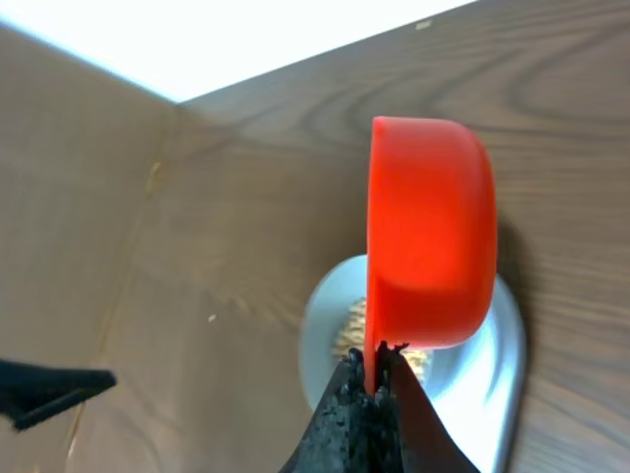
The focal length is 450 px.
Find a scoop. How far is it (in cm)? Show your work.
Position in the image: (433, 190)
Edge pixels: (429, 348), (435, 120)
Apparent size = √((435 - 429)² + (348 - 120)²) = 228 px
True size ≈ 5.3 cm
Depth = focal length × true size / apparent size = 450 × 5.3 / 228 = 10.5 cm
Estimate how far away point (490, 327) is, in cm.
28.5
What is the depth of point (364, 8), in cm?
47.8
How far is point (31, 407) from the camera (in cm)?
29.6
